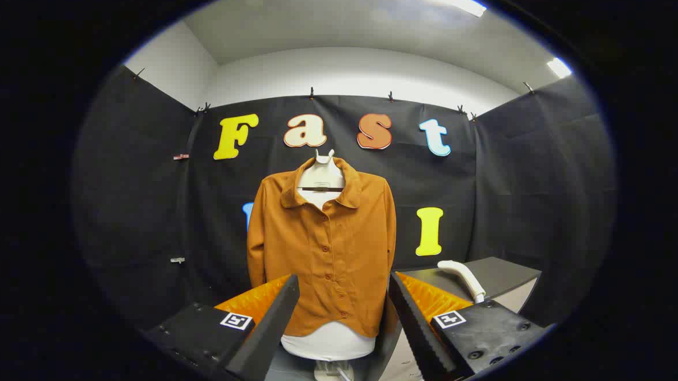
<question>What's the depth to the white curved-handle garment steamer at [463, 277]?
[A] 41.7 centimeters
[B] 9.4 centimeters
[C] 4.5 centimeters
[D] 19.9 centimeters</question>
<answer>[A] 41.7 centimeters</answer>
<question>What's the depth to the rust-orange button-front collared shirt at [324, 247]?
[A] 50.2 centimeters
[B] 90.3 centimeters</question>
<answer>[A] 50.2 centimeters</answer>
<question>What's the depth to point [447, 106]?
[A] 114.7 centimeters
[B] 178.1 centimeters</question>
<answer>[A] 114.7 centimeters</answer>
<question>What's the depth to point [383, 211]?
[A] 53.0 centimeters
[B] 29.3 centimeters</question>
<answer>[A] 53.0 centimeters</answer>
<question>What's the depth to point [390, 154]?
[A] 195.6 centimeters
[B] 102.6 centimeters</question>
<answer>[B] 102.6 centimeters</answer>
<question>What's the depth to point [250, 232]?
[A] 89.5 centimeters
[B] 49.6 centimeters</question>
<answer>[B] 49.6 centimeters</answer>
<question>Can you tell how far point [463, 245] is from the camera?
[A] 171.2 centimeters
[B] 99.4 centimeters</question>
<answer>[B] 99.4 centimeters</answer>
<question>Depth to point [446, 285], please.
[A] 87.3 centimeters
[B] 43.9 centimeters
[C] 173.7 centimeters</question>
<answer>[B] 43.9 centimeters</answer>
